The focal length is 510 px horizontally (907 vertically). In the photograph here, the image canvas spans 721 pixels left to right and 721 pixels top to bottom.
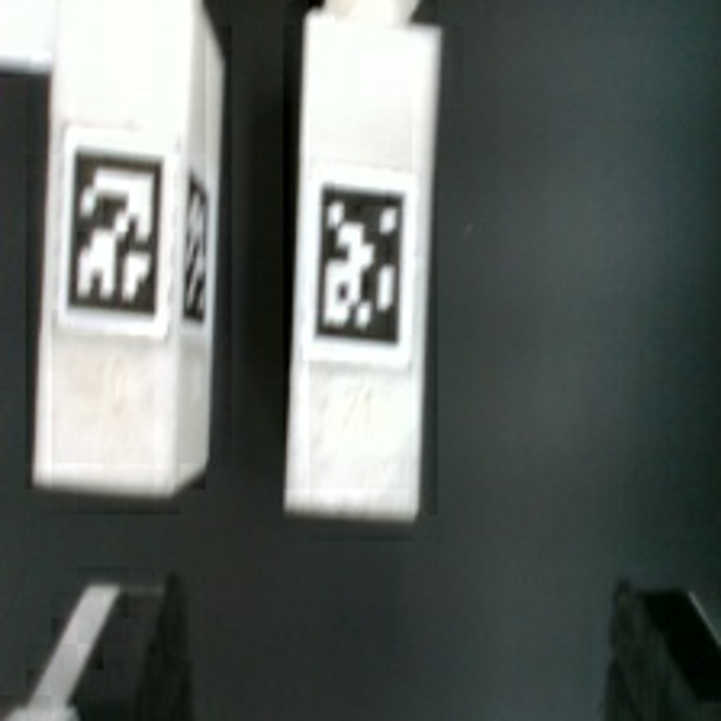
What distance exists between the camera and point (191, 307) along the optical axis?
12.1 centimetres

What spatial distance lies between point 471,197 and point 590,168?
35 mm

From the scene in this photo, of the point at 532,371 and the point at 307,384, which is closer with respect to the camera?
the point at 307,384

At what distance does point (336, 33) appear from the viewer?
112 millimetres

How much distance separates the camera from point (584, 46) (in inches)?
5.82

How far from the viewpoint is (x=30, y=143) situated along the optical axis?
0.137 meters

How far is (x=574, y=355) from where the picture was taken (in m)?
0.148

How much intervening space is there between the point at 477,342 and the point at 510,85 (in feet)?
0.140

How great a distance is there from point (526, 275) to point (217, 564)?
0.099 metres

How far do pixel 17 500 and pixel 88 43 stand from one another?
0.243ft

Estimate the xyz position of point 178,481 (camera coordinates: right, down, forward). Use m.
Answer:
(-0.042, 0.016, 0.114)

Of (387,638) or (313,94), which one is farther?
(387,638)

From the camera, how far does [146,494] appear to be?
13.9 cm

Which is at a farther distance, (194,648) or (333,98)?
(194,648)

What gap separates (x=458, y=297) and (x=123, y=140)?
8.8 cm

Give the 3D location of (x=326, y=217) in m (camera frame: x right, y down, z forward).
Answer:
(-0.009, -0.017, 0.113)

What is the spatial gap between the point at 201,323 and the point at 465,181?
0.249ft

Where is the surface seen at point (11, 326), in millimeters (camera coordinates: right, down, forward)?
(-95, -4, 137)

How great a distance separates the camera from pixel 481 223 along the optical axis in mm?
146

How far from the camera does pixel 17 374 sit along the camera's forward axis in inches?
5.40

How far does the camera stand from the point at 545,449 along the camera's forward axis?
147 millimetres
